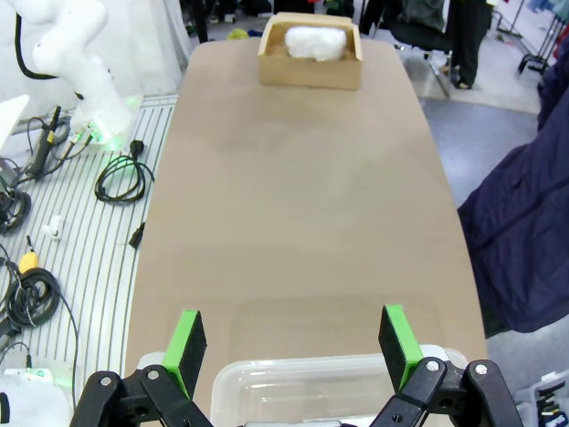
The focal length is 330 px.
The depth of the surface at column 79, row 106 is 80.8 cm.
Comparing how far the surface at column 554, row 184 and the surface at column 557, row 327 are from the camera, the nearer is the surface at column 554, row 184.
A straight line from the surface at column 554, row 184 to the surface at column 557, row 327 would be 149.7 cm long.
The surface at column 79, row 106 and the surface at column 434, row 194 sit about 95.1 cm from each other.
